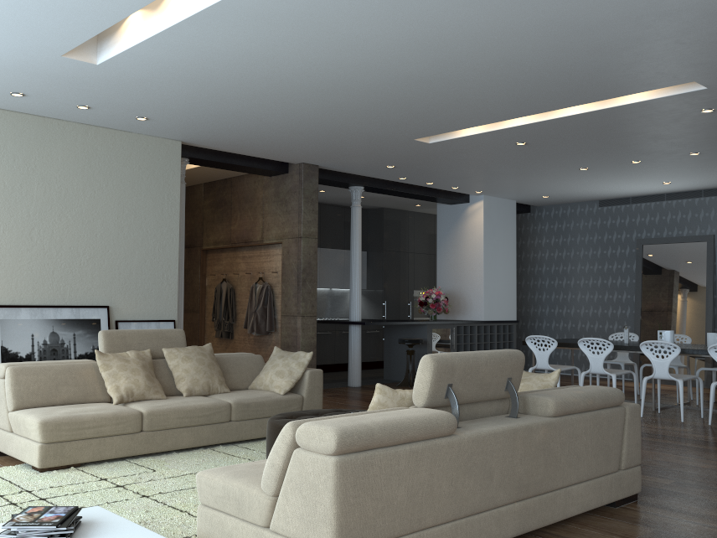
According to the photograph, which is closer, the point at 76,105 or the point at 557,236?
the point at 76,105

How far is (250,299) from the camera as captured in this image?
1021cm

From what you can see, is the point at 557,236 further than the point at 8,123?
Yes

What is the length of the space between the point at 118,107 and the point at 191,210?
181 inches

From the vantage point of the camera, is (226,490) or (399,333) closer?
(226,490)

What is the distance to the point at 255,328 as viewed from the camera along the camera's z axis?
10.1 metres

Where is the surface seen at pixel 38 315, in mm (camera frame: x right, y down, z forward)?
(-3099, 450, 7106)

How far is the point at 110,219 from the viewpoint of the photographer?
7.69 metres

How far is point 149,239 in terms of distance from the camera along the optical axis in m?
7.99

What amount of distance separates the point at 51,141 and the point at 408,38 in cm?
404

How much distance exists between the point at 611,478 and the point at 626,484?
0.19 m

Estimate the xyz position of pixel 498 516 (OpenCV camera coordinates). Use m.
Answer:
(0.67, 1.18, 3.58)

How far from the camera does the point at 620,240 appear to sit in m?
12.5

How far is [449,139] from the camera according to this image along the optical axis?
26.8 ft

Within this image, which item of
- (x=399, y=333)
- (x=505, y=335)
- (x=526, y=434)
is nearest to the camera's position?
(x=526, y=434)

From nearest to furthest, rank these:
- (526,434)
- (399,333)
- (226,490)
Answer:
(226,490)
(526,434)
(399,333)

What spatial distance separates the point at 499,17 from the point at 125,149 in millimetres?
4610

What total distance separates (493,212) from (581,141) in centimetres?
423

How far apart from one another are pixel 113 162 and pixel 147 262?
111 centimetres

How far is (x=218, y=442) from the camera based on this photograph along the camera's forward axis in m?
5.96

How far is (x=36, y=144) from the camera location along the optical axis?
23.5 feet

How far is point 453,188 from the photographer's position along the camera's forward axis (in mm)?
11512

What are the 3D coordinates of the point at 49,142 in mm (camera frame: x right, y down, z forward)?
(-3056, -1257, 7260)
